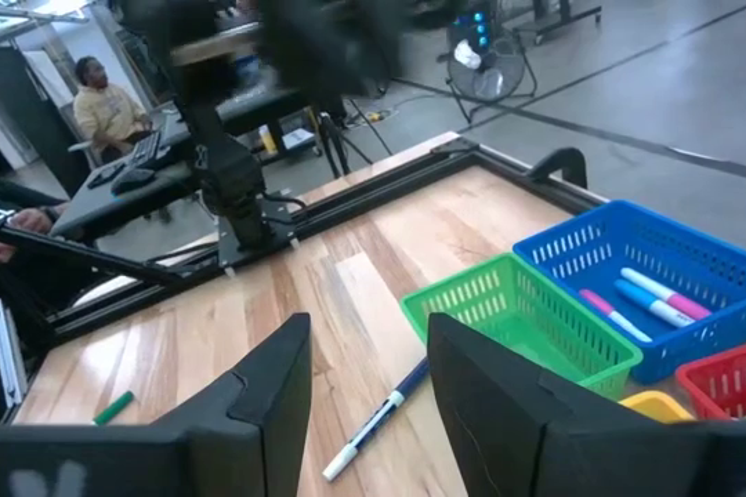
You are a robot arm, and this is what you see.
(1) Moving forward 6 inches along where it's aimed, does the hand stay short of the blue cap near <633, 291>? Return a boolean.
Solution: true
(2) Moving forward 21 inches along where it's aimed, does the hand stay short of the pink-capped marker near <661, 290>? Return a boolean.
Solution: false
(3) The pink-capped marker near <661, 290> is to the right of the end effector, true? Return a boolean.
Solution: true
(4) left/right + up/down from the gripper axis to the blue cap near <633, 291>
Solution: right by 0.249 meters, down by 0.110 meters
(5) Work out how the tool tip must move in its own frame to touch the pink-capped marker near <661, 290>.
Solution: right by 0.262 meters, down by 0.102 meters, forward by 0.232 meters
